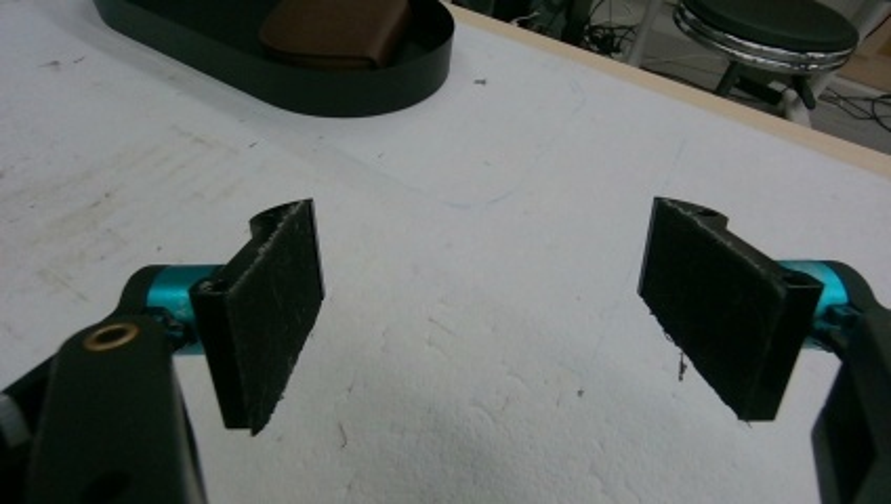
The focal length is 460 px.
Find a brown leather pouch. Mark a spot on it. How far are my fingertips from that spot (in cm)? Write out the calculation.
Where the fingertips would meet: pixel (480, 287), depth ≈ 11.2 cm
Brown leather pouch: pixel (320, 34), depth ≈ 29.5 cm
Forward = object depth − fingertip depth = 29.5 − 11.2 = 18.3 cm
Right of the fingertips ≈ -8.9 cm
Down from the fingertips ≈ -15.0 cm
Straight-line distance = √(forward² + right² + down²) = √(18.3² + (-8.9)² + (-15.0)²) = 25.3 cm
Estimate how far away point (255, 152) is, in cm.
25.1
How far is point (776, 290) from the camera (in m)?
0.074
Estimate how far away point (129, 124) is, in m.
0.256
